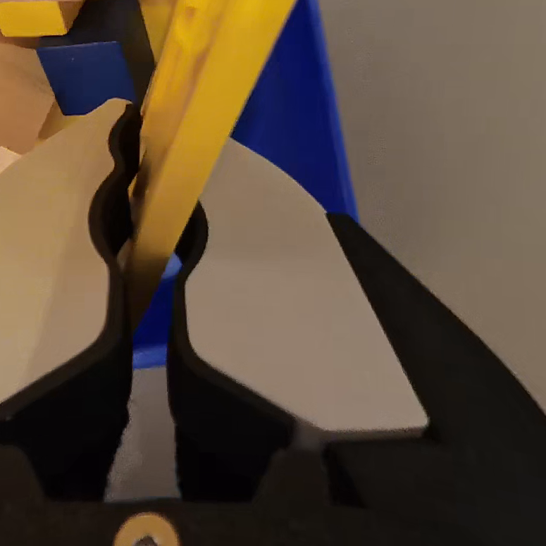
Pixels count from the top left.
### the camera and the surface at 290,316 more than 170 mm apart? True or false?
False.

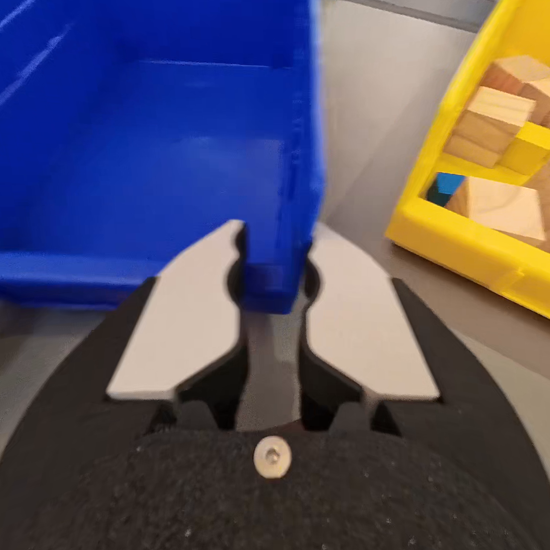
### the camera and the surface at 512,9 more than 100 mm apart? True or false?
True.

